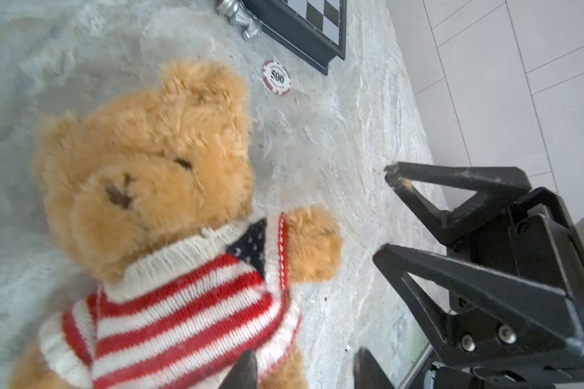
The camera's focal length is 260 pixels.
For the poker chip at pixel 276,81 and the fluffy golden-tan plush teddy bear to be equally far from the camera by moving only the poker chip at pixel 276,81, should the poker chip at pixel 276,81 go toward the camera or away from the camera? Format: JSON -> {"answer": "toward the camera"}
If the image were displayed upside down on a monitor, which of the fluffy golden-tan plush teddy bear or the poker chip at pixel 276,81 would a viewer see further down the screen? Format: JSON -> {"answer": "the poker chip"}
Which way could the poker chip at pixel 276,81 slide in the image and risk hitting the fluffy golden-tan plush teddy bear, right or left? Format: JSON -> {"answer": "left"}
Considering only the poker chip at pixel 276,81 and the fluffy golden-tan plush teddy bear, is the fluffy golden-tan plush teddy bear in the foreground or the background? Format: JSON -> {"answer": "the foreground"}
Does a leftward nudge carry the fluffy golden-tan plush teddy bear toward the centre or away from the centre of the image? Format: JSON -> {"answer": "away from the centre"}
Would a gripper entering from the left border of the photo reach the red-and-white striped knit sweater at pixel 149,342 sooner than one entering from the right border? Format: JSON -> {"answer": "yes"}
